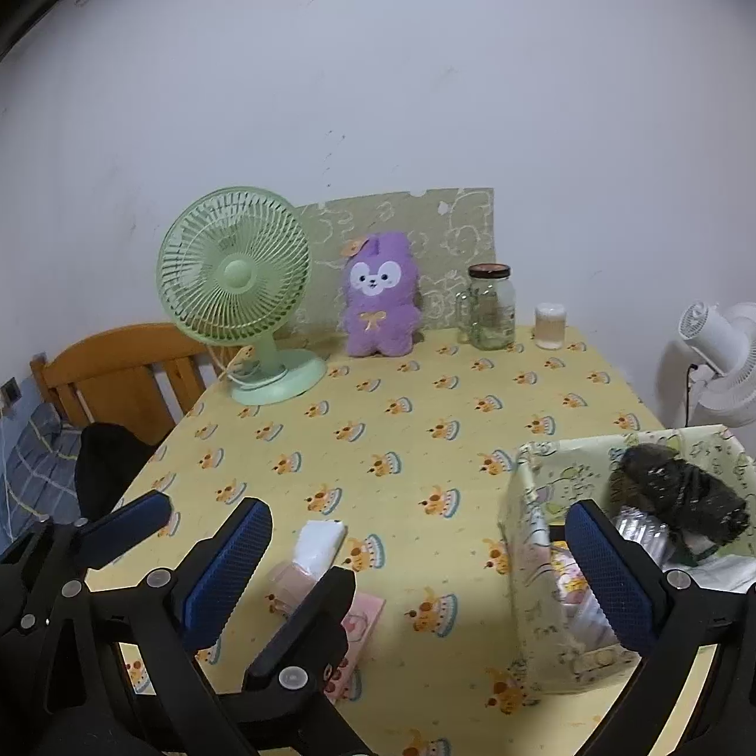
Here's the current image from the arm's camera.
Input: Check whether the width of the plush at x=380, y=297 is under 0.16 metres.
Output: yes
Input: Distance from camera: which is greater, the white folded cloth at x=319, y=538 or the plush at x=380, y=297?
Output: It would be the plush.
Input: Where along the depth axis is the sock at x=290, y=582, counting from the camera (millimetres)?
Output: Estimated at 236 millimetres.
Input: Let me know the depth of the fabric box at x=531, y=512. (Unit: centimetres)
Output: About 18.6 centimetres.
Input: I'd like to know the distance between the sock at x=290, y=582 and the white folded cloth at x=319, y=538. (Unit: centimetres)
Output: roughly 5.1 centimetres
